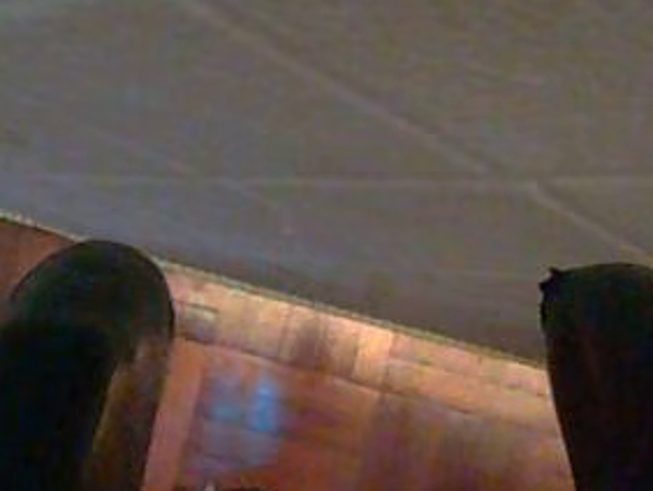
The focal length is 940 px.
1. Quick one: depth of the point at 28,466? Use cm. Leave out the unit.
6.4
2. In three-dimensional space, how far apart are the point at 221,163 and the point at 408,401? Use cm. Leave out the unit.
45.8
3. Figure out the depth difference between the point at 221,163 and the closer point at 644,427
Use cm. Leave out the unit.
17.6
